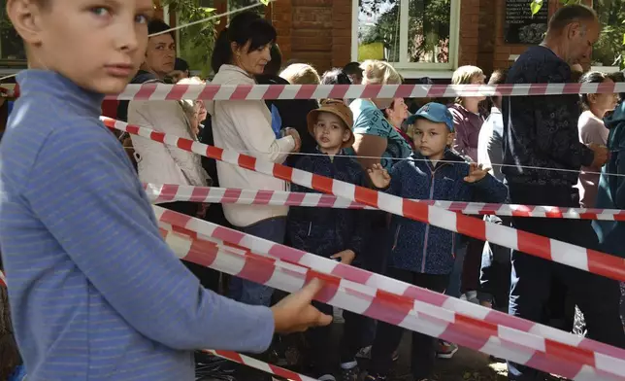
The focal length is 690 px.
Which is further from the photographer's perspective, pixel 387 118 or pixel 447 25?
pixel 447 25

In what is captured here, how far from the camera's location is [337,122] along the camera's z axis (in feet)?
11.9

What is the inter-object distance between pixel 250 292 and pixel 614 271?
211 centimetres

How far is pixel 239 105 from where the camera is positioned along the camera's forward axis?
3438 mm

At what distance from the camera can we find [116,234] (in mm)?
996

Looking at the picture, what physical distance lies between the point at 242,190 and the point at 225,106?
1.40ft

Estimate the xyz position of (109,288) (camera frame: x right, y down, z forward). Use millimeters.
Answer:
(-297, 142, 1011)

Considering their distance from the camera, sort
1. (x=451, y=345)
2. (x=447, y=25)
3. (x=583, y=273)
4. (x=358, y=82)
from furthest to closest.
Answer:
(x=447, y=25)
(x=358, y=82)
(x=451, y=345)
(x=583, y=273)

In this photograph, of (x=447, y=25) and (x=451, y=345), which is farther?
(x=447, y=25)

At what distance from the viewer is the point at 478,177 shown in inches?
131

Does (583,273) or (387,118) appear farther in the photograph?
(387,118)

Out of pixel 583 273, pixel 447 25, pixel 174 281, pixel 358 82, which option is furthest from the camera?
pixel 447 25

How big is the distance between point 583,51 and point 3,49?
6905mm

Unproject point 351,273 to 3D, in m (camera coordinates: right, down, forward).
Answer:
(0.10, 0.21, 1.74)

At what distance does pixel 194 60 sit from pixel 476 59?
136 inches

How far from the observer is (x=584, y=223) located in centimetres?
319

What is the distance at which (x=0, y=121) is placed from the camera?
347cm

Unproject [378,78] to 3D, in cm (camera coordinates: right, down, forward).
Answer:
(45, -75, 466)

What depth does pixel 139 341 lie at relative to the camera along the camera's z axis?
108 centimetres

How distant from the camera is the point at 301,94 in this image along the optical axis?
3492 mm

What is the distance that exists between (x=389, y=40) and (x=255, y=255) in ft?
25.1

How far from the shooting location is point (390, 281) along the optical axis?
1.75 m

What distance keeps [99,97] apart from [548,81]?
2.51 metres
